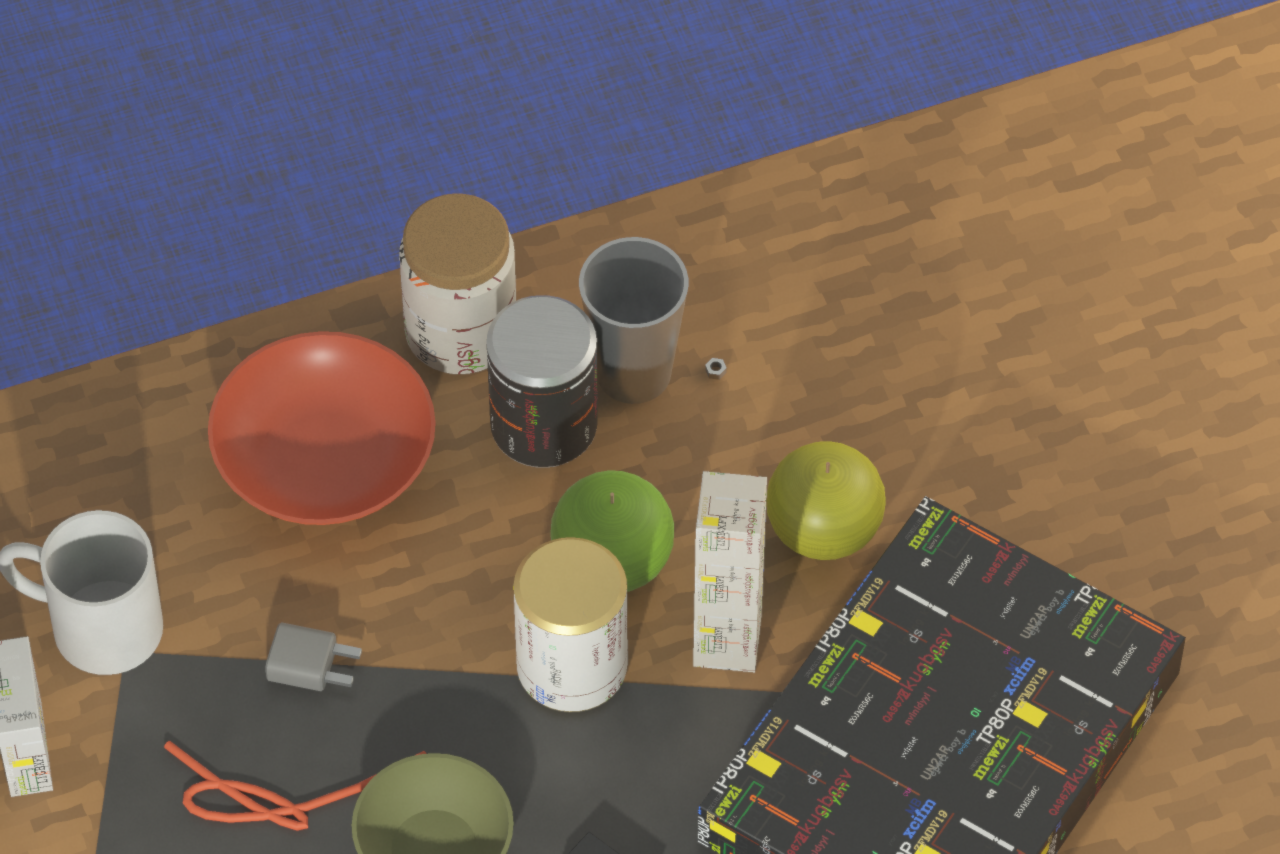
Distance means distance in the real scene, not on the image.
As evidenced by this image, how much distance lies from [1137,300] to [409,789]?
0.640m

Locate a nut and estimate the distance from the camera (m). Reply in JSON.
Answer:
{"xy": [715, 364], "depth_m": 3.530}

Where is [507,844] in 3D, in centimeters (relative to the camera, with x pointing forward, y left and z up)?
(328.9, 8.6, -27.1)

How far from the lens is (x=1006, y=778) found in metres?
3.299

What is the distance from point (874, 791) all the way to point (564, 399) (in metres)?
0.348

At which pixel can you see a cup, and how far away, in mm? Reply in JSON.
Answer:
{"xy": [634, 315], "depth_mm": 3516}

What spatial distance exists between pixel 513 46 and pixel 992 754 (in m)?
1.371

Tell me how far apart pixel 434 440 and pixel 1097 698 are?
19.77 inches

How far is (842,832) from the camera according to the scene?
3278 mm

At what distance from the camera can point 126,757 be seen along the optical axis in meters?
3.365

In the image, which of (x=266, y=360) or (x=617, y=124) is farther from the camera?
(x=617, y=124)

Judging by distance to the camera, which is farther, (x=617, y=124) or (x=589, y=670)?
(x=617, y=124)

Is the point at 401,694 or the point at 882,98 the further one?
the point at 882,98

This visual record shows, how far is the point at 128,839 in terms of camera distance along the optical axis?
333.2 centimetres

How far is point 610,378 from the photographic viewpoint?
11.456 feet

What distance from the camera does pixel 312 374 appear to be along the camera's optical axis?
11.520ft

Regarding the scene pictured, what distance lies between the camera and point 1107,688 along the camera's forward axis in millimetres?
3335

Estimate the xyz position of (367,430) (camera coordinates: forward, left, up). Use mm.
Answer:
(3499, 188, -2)

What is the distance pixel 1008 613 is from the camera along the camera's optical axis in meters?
3.366
